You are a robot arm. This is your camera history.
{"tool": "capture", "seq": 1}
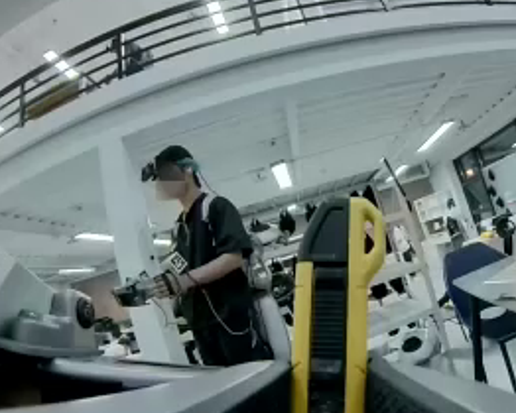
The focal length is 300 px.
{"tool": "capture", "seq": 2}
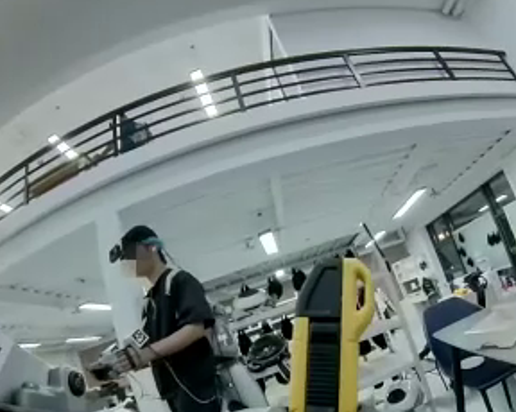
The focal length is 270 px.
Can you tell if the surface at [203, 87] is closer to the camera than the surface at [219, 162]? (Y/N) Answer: N
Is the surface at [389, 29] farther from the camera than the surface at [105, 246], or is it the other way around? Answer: the surface at [389, 29]
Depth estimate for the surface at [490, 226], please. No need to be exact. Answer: about 4.1m
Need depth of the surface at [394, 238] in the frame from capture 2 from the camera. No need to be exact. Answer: about 5.9m
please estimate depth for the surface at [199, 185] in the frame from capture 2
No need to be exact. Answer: about 2.5m
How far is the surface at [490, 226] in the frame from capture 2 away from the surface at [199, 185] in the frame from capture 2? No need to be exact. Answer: about 5.2m
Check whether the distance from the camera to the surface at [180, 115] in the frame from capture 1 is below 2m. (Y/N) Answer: N
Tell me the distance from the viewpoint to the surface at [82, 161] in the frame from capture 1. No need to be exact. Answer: about 2.6m
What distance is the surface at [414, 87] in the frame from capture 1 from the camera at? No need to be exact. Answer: about 3.2m
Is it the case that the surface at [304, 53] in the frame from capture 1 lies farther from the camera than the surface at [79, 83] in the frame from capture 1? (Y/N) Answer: N
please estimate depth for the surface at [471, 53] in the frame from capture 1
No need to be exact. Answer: about 2.1m
